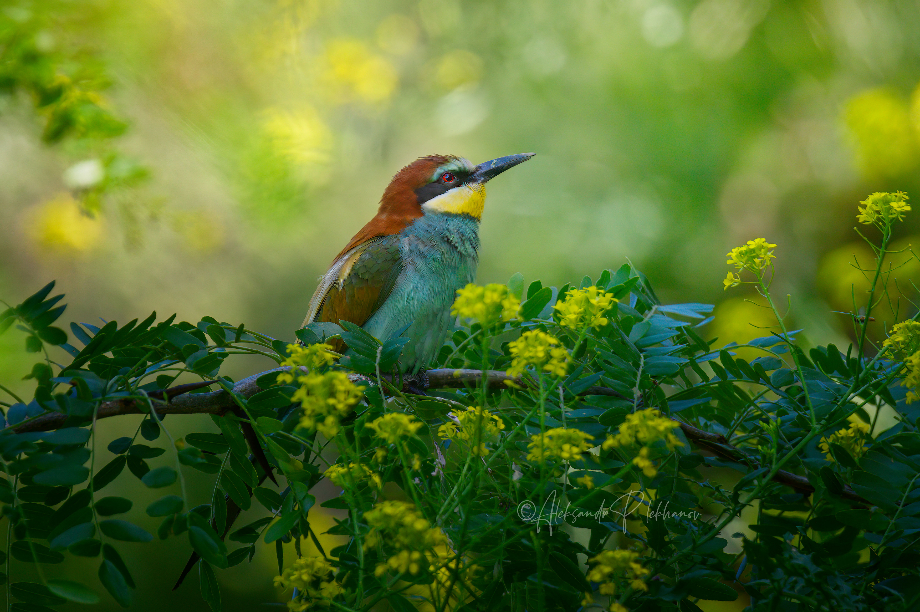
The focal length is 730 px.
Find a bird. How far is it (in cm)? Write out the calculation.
Pixel: (411, 256)
Endpoints: (341, 352), (503, 156)
Size in pixels = √((503 − 341)² + (352 − 156)²) = 254 px
Real size ≈ 15.2 cm
Distance = focal length × real size ÷ size in pixels = 730 × 15.2 ÷ 254 = 43.7 cm
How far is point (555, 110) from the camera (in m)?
0.617
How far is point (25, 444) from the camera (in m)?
0.204
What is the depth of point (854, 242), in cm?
50.9
